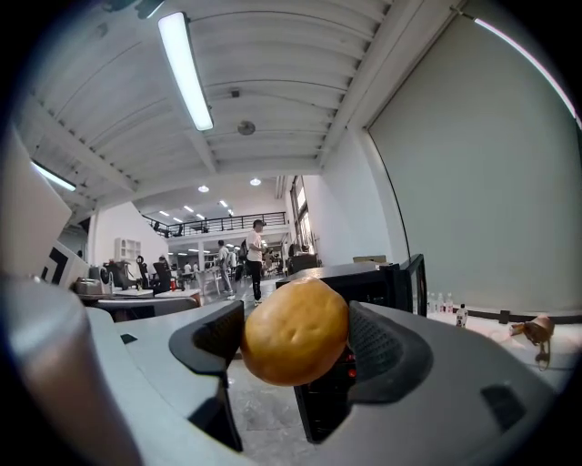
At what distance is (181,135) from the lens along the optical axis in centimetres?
140.1

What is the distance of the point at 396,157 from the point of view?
1.19m

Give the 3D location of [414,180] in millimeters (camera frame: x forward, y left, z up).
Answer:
(1051, -1188, 540)

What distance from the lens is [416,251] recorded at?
3.707ft

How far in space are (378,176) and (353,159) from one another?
0.47m

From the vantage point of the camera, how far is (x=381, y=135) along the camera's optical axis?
1.29m

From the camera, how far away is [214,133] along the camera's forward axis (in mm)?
1576

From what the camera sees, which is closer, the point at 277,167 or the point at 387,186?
the point at 387,186

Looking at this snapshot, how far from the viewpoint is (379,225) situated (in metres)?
1.34

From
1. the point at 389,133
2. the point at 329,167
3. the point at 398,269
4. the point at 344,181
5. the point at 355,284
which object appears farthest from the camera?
the point at 329,167

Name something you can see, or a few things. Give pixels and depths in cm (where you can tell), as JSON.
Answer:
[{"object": "fruit", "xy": [295, 333]}, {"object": "fridge", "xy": [369, 282], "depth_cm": 37.2}]

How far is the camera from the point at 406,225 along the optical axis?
1.22 metres

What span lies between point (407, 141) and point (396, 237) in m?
1.00

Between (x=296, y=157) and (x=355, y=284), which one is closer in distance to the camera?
(x=355, y=284)

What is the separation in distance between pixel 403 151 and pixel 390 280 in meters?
1.52

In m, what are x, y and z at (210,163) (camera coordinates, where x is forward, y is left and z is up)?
(1.897, 1.358, 1.173)

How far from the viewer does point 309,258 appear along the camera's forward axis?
262.0 cm

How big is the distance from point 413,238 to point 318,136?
2067mm
